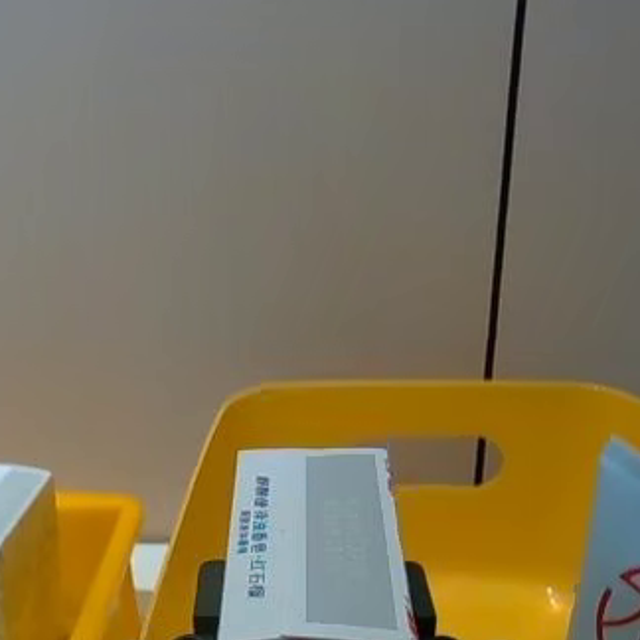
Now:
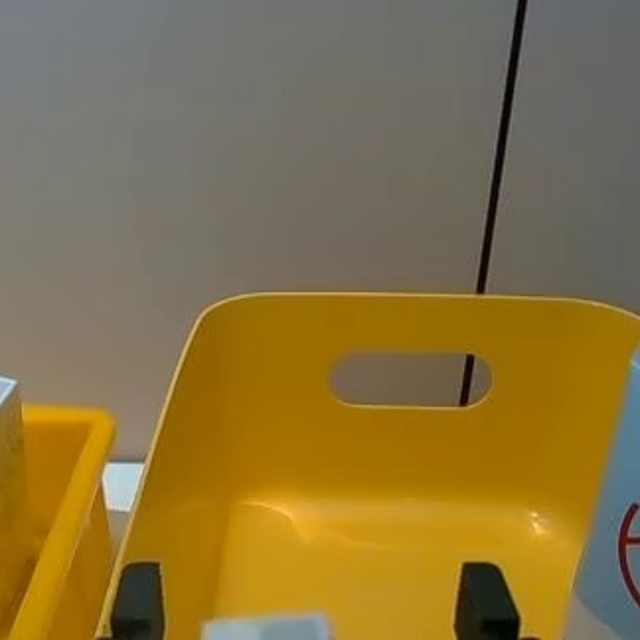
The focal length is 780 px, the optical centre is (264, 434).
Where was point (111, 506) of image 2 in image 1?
[138, 586]
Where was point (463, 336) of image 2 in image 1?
[472, 421]
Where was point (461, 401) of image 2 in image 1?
[475, 480]
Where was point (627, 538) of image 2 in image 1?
[603, 620]
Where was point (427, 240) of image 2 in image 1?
[434, 330]
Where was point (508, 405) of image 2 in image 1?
[518, 485]
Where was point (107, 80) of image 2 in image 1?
[134, 196]
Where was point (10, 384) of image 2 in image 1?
[45, 476]
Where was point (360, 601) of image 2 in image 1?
out of view
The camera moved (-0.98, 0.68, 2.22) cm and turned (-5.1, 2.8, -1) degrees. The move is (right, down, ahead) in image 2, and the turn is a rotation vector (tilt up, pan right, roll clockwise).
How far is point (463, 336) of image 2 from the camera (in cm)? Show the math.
In image 1: (472, 421)
Lens distortion: small
Without the rotation = (472, 421) rotated by (5.1, -2.8, 1) degrees = (433, 355)
Disparity in x = 433 - 463 = -30 px
Pixels from centre = 433 - 264 = 169 px
Depth = (focal length * move right - pixels from centre * move ahead) / disparity = (780 * (-0.98) - 169 * 2.22) / (-30) = (-764.4 - 375.18) / (-30) = -1139.58 / (-30) = 38.0 cm
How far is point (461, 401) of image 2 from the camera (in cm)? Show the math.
In image 1: (475, 480)
Lens distortion: small
Without the rotation = (475, 480) rotated by (5.1, -2.8, 1) degrees = (434, 414)
Disparity in x = 434 - 461 = -27 px
Pixels from centre = 434 - 264 = 170 px
Depth = (focal length * move right - pixels from centre * move ahead) / disparity = (780 * (-0.98) - 170 * 2.22) / (-27) = (-764.4 - 377.4) / (-27) = -1141.8 / (-27) = 42.3 cm
